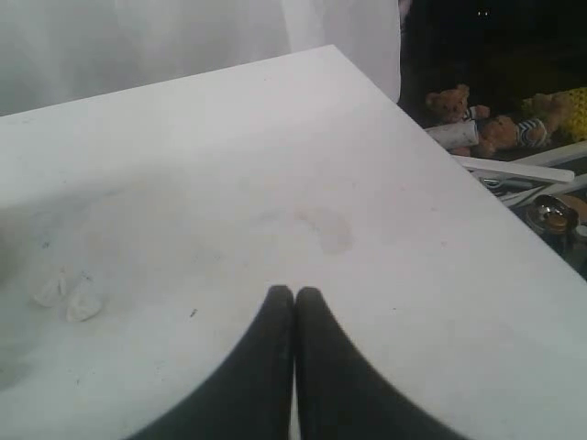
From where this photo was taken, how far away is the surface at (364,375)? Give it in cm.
I'd say 7.7 cm.
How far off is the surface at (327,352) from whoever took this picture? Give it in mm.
About 84 mm from the camera.
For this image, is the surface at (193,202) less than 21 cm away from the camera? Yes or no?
no
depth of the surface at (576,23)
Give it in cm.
188.8 cm or so.
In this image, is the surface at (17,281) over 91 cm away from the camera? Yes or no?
no
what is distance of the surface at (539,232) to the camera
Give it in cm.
The depth is 114.7 cm.
